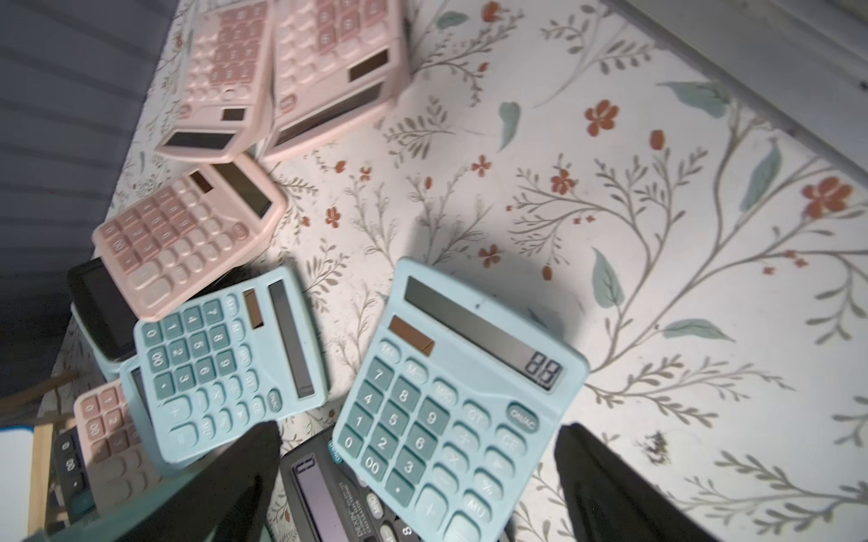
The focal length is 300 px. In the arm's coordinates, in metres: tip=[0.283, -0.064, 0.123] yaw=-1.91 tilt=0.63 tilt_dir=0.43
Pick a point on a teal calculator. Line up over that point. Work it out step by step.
Teal calculator: pixel (468, 382)
Spot straight below the gripper: (493, 355)
Error right in the image ~ -0.015 m
Error up in the image ~ -0.018 m
Image right, in the arm's axes = (cos(yaw), sin(yaw)) = (cos(-1.91), sin(-1.91)) = (-0.333, -0.943)
Image up, in the arm's axes = (-sin(yaw), cos(yaw)) = (0.943, -0.333)
Move = error right * image right + error up * image up = -0.015 * (-0.333, -0.943) + (-0.018) * (0.943, -0.333) = (-0.012, 0.020) m
Goal = tip + move = (0.283, -0.064) + (-0.012, 0.020) = (0.271, -0.044) m
Distance to move = sqrt((-0.012)**2 + 0.020**2) = 0.023 m
Already lined up (within 0.02 m)? 0.023 >= 0.02, so no
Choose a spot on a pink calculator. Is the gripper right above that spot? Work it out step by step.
Pink calculator: pixel (203, 226)
Spot straight below the gripper: (493, 355)
Error right in the image ~ -0.266 m
Error up in the image ~ 0.077 m
Image right, in the arm's axes = (cos(yaw), sin(yaw)) = (cos(-1.91), sin(-1.91)) = (-0.333, -0.943)
Image up, in the arm's axes = (-sin(yaw), cos(yaw)) = (0.943, -0.333)
Move = error right * image right + error up * image up = -0.266 * (-0.333, -0.943) + 0.077 * (0.943, -0.333) = (0.161, 0.225) m
Goal = tip + move = (0.283, -0.064) + (0.161, 0.225) = (0.444, 0.161) m
Distance to move = sqrt(0.161**2 + 0.225**2) = 0.277 m
Lined up (within 0.02 m)? 0.277 >= 0.02, so no
